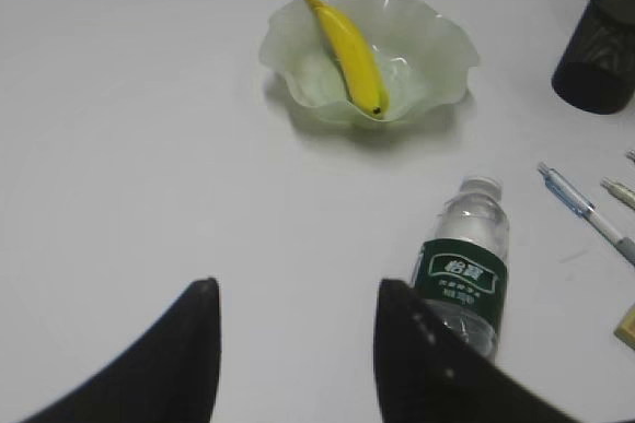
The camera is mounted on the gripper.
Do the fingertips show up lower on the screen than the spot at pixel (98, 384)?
No.
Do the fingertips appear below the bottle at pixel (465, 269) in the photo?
Yes.
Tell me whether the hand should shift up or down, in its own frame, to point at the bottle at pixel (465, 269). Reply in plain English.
It's down.
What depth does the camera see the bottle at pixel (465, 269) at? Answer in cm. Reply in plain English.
Estimated at 35.2 centimetres.
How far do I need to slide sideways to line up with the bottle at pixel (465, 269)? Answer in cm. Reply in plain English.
11.4 centimetres to the right or so.
